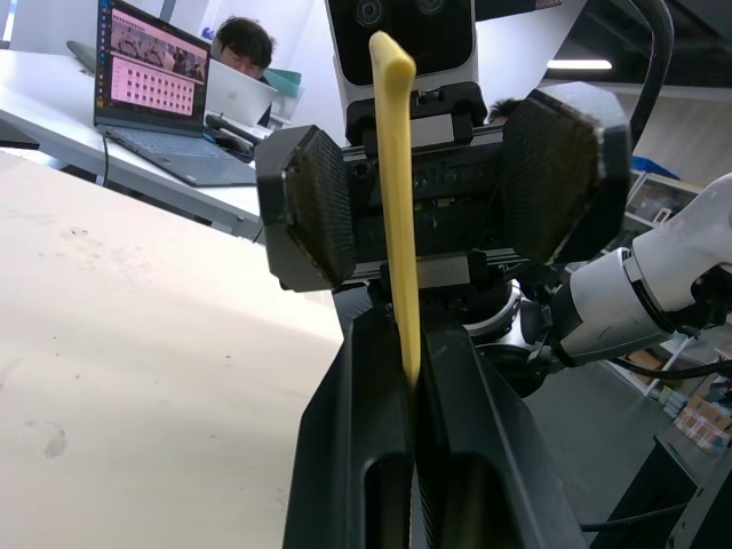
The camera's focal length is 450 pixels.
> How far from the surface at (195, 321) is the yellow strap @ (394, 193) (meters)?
0.368 meters.
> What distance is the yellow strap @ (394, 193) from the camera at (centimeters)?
6.2 centimeters.
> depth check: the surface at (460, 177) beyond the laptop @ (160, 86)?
No.
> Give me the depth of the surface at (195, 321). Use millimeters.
396 millimeters.
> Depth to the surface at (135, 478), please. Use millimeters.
240 millimeters.
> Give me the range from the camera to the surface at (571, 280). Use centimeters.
30.8 centimeters.
